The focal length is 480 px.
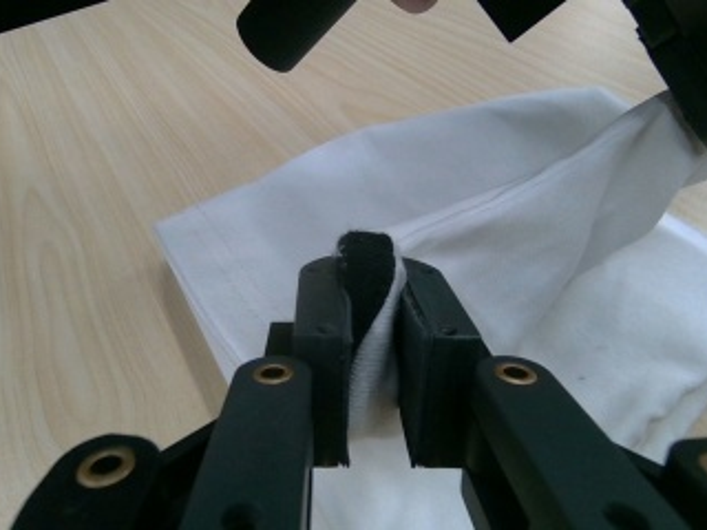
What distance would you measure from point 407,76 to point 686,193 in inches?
6.44

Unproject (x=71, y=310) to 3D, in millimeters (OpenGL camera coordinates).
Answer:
(-118, -19, -193)

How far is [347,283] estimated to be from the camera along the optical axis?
9.7 cm

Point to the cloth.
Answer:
(515, 255)

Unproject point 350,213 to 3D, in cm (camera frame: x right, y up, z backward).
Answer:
(-0.2, 2.4, -22.0)

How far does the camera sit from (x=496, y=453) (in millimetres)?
64

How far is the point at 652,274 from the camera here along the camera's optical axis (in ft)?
0.629

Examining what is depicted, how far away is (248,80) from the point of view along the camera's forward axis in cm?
31.1

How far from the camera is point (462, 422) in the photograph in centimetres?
7.9

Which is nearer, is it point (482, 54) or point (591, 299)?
point (591, 299)

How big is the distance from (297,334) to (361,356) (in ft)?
0.065

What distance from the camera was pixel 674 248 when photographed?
199 millimetres

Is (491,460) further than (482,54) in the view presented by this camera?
No

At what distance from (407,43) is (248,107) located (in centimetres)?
12.3

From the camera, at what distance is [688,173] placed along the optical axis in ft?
0.493

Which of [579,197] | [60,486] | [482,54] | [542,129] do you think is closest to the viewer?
[60,486]

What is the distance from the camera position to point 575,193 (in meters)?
0.141

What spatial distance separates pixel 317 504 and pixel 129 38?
1.225 ft
